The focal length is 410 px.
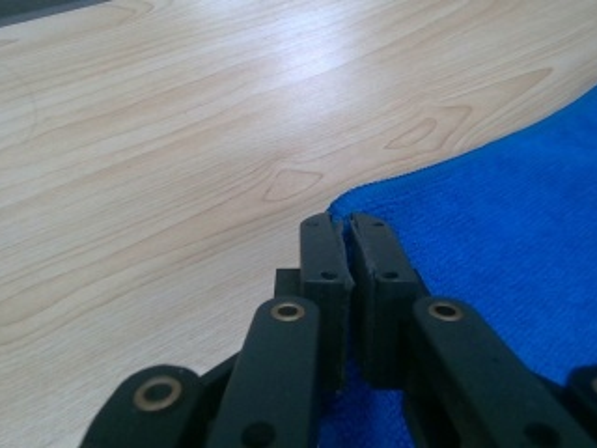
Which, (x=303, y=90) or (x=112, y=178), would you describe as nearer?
(x=112, y=178)

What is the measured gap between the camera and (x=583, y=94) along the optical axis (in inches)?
9.28

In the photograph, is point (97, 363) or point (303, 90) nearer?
point (97, 363)

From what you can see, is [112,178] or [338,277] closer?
[338,277]

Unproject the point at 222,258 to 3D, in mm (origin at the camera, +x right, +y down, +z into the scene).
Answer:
(-31, 14, 165)

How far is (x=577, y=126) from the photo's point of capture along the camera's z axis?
8.57 inches

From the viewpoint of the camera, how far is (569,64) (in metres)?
0.251

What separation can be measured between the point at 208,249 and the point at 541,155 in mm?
171

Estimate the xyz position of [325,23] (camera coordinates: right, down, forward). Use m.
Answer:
(0.017, -0.129, 0.259)

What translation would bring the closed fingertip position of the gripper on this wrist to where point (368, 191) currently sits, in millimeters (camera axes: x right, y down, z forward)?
(21, -22, 67)

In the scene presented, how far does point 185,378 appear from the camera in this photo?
6.2cm

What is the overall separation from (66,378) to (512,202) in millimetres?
196

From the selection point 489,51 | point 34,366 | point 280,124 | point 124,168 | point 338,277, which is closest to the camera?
point 338,277

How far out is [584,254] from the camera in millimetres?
178

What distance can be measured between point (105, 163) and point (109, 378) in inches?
3.88

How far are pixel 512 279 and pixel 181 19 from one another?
237 mm

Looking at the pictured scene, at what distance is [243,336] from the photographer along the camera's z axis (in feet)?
0.488

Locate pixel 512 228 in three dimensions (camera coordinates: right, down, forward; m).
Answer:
(0.096, 0.002, 0.181)

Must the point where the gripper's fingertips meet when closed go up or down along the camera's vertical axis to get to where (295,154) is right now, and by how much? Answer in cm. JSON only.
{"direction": "up", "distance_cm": 4.2}

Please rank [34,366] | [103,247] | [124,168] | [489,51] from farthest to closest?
[489,51], [124,168], [103,247], [34,366]

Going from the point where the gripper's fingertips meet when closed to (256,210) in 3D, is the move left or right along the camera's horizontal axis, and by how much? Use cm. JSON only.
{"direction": "left", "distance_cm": 2.8}

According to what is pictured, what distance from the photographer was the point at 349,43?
24.9 cm

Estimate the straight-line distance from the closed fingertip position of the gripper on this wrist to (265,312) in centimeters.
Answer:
4.4

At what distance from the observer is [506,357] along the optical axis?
61 millimetres

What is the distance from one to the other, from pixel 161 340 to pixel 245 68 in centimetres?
15.7

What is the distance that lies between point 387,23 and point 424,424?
0.257 meters

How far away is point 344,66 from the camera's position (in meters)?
0.237
